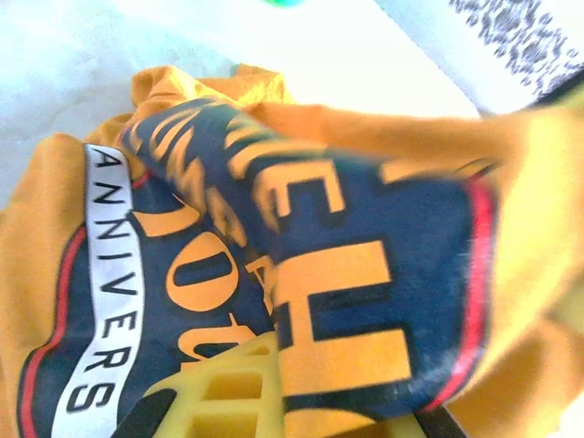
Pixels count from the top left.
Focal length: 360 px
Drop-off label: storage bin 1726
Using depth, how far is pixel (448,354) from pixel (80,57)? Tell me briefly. 25.0 centimeters or so.
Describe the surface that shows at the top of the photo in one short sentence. It is a pale, whitish surface with a dark decorative pattern in the top right corner.
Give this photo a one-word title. Fabric
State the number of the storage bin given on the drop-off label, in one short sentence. The storage bin number is 1726.
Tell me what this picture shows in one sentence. A yellow gripper is at a crumpled orange and navy cloth printed with large letters, lying on a pale surface.
